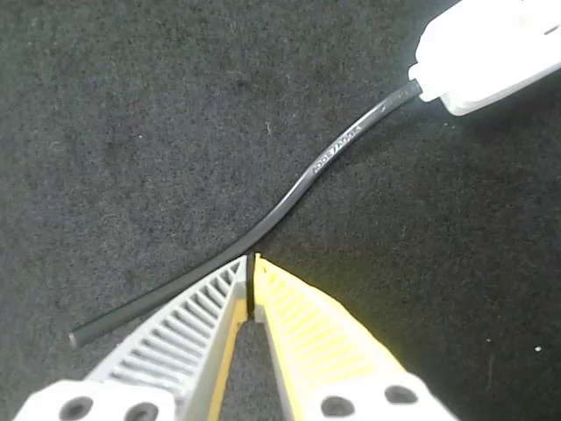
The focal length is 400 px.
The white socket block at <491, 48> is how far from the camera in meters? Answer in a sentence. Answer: The camera depth at the white socket block at <491, 48> is 0.112 m.
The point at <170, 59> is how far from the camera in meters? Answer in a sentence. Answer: The camera depth at the point at <170, 59> is 0.144 m.
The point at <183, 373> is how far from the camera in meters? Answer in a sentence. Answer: The camera depth at the point at <183, 373> is 0.079 m.
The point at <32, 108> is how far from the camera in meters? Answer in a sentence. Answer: The camera depth at the point at <32, 108> is 0.148 m.
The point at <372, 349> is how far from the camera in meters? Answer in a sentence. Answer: The camera depth at the point at <372, 349> is 0.085 m.
